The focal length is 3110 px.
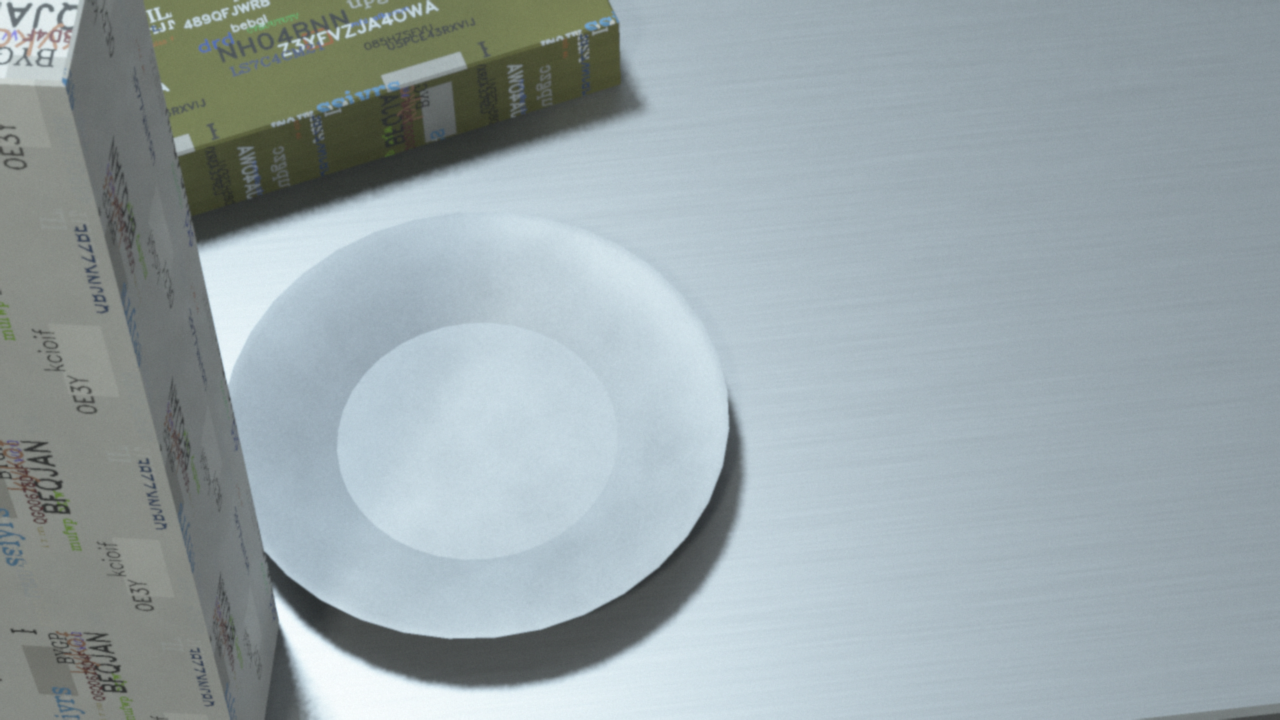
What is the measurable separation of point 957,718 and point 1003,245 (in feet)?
0.535

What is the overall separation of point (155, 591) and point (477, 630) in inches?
5.09

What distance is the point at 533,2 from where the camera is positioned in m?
0.965

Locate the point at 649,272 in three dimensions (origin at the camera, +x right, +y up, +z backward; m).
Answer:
(0.003, 0.026, -0.927)

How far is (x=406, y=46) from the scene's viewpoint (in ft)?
3.135

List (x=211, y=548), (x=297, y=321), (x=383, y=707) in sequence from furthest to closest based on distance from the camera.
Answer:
1. (x=297, y=321)
2. (x=383, y=707)
3. (x=211, y=548)

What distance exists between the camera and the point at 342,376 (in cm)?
91.9

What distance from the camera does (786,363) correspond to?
36.51 inches

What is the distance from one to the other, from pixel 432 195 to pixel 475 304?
0.160ft

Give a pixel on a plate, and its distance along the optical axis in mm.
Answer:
[478,424], 912 mm

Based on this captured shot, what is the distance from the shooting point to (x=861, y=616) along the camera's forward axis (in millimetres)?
879

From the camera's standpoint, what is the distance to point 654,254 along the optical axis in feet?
3.118

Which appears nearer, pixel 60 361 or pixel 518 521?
pixel 60 361

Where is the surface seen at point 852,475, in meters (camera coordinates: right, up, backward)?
(0.062, -0.034, -0.905)

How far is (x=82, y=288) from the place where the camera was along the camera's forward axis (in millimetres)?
648

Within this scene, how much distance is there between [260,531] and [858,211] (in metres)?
0.214

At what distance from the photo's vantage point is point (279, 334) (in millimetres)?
917

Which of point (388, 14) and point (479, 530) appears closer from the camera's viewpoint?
point (479, 530)
